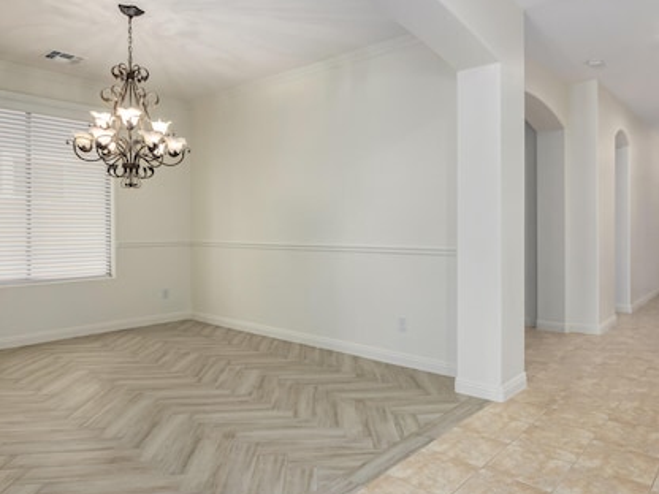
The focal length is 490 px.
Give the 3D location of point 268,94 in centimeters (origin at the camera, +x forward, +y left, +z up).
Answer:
(546, 66, 169)

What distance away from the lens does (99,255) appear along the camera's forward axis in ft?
19.7

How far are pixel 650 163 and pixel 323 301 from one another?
606 centimetres

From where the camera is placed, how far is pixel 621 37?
377 centimetres

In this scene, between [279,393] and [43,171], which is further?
[43,171]

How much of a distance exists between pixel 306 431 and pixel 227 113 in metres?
4.18

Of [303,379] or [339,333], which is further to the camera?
[339,333]

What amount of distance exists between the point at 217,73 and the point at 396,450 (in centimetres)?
424

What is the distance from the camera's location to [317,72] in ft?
16.1

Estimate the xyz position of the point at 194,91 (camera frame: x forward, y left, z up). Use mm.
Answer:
(6047, 1604, 1885)

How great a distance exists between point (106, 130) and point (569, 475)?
12.8 ft

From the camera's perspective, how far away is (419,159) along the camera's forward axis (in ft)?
13.5

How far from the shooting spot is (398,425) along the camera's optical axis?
10.0 ft

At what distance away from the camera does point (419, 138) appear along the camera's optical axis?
4120 mm

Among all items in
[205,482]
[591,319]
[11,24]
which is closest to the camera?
[205,482]

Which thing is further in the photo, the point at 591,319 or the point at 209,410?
the point at 591,319

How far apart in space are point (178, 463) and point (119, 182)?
4.05 metres

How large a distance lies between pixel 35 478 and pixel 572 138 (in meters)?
5.39

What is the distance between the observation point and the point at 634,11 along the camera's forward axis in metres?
3.32

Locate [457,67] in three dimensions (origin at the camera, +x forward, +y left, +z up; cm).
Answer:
(334, -90, 127)

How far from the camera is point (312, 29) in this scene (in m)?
4.02

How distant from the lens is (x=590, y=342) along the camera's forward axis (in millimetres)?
4779

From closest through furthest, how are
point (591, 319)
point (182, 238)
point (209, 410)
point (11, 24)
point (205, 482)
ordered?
point (205, 482), point (209, 410), point (11, 24), point (591, 319), point (182, 238)
